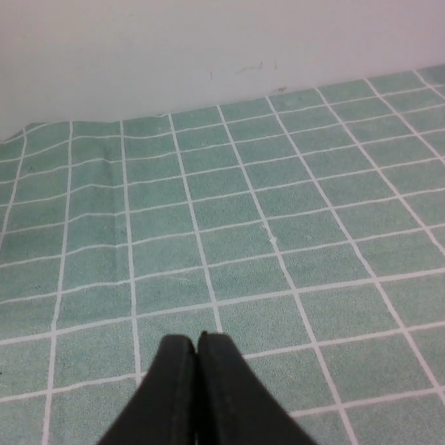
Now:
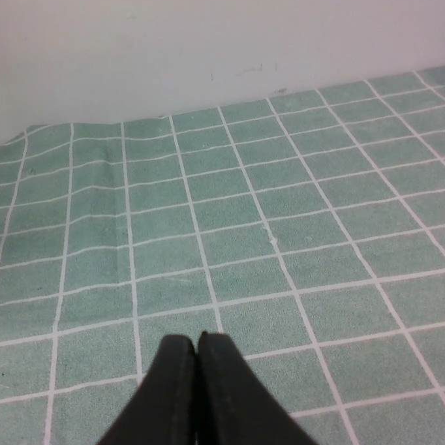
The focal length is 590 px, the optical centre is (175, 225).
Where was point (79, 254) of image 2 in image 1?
[77, 252]
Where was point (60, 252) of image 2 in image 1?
[58, 250]
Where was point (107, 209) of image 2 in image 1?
[106, 208]
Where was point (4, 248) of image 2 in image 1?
[3, 246]
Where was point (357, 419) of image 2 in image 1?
[356, 418]
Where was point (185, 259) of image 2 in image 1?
[184, 258]
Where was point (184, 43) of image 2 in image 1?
[184, 41]
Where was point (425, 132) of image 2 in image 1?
[425, 130]
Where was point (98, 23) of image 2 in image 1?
[97, 20]
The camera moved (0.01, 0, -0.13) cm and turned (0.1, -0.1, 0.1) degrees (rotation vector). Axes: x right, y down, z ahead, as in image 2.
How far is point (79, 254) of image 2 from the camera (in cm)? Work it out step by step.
Same point in image 1: (77, 252)
Lens distortion: small
Corrected for the turn = (77, 252) rotated by (-0.1, 0.1, -0.1) degrees = (78, 253)
Disparity in x = 78 - 79 = -1 px, too small to triangulate
Depth by eye ~ 42.2 cm
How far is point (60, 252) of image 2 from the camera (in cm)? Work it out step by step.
Same point in image 1: (58, 250)
Lens distortion: small
Corrected for the turn = (58, 250) rotated by (-0.1, 0.1, -0.1) degrees = (59, 251)
Disparity in x = 59 - 60 = -1 px, too small to triangulate
Depth by eye ~ 42.7 cm
